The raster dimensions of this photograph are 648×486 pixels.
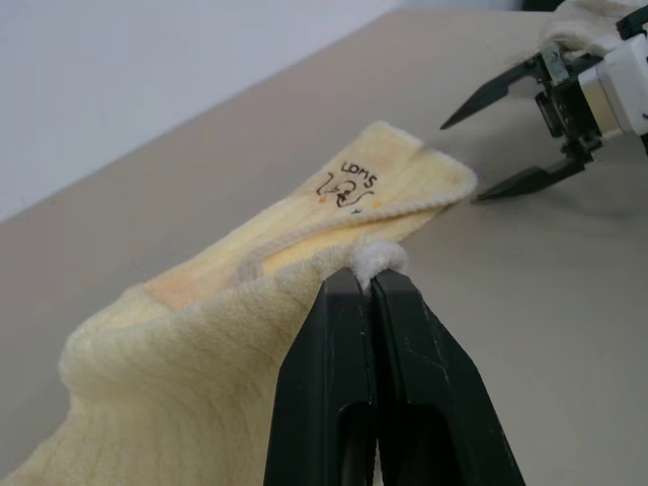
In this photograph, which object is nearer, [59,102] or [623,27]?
[623,27]

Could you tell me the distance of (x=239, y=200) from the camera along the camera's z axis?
37.2 centimetres

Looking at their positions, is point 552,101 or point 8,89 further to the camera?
point 8,89

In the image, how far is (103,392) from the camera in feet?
0.687

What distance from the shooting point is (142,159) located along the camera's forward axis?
0.476m

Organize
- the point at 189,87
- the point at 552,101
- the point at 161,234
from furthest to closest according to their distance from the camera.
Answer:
the point at 189,87, the point at 161,234, the point at 552,101

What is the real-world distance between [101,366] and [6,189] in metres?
0.338

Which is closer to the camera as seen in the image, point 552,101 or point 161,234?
point 552,101

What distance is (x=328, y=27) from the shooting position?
25.96 inches

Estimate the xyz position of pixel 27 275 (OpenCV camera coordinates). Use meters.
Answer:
(-0.261, 0.027, 0.346)

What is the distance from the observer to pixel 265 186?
382 mm

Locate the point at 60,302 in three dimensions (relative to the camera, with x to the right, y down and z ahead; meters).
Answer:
(-0.209, 0.045, 0.312)

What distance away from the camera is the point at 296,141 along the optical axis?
1.435ft

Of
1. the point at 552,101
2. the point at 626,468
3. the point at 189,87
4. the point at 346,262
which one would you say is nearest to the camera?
the point at 346,262

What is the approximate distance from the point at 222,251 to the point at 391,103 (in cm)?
27.1

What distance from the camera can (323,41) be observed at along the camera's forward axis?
0.661 metres

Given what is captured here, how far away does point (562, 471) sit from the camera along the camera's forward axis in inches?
6.78

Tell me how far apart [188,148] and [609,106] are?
1.347ft

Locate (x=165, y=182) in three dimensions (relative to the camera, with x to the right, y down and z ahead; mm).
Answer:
(-169, -67, 422)

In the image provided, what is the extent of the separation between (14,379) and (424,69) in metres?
0.531

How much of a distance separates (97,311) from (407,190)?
0.862 ft

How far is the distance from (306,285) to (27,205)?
0.463 metres

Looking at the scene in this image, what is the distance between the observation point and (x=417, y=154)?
355 millimetres
